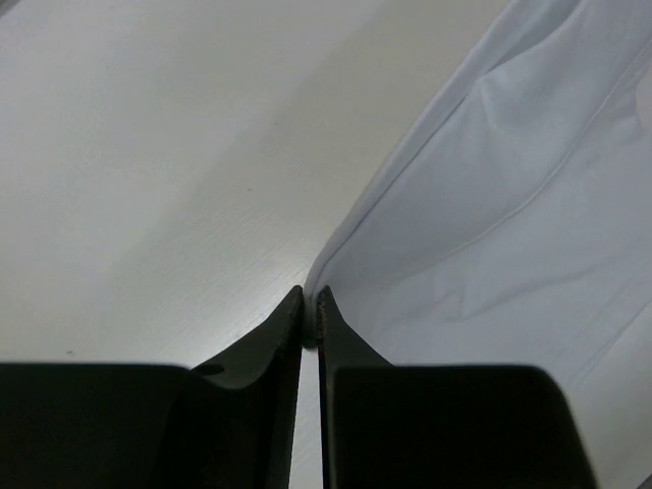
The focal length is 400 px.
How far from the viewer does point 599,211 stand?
340 millimetres

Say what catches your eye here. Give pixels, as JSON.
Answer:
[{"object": "clothing", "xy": [489, 204]}]

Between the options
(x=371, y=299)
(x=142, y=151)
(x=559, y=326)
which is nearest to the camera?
(x=371, y=299)

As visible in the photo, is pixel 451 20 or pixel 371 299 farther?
pixel 451 20

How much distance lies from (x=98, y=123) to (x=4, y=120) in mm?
89

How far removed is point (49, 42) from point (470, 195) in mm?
405

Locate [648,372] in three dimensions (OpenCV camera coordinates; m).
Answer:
(0.270, 0.104, 0.331)

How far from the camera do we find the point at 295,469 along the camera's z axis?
34.1 centimetres

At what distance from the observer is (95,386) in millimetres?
33

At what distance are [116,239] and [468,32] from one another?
369mm

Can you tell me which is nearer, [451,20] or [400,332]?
[400,332]

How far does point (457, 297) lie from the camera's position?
337 millimetres

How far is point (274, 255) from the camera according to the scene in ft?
1.154

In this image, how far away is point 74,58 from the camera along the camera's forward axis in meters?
0.370

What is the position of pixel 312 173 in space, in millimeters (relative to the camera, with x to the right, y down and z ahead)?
(-12, -66, 355)

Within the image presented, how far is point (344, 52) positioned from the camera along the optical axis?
14.26 inches

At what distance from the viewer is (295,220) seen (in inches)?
13.89

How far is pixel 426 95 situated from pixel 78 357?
15.22 inches
